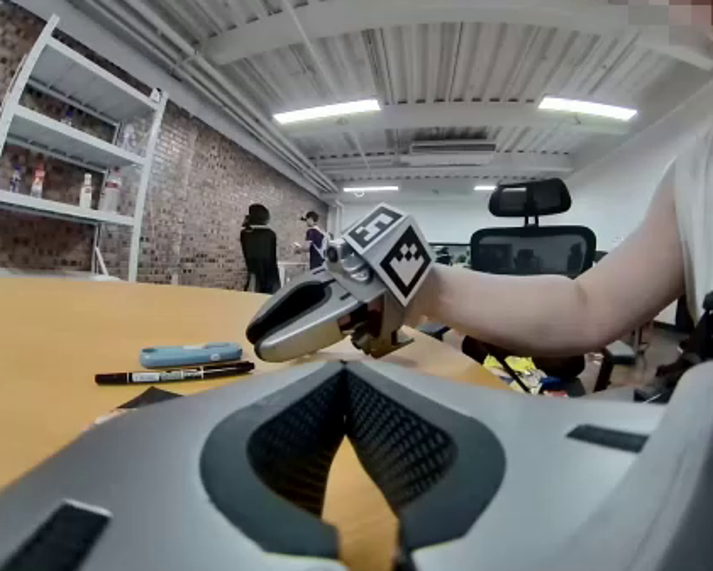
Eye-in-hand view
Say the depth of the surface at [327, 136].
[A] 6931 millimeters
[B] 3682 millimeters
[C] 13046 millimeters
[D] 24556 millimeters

B

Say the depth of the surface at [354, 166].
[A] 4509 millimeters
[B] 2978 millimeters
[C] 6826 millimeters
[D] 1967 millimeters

A

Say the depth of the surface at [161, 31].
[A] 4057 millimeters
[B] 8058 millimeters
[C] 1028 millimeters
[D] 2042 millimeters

C

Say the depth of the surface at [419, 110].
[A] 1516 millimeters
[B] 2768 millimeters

B

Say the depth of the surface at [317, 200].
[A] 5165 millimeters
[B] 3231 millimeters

A

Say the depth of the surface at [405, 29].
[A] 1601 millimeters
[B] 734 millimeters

A

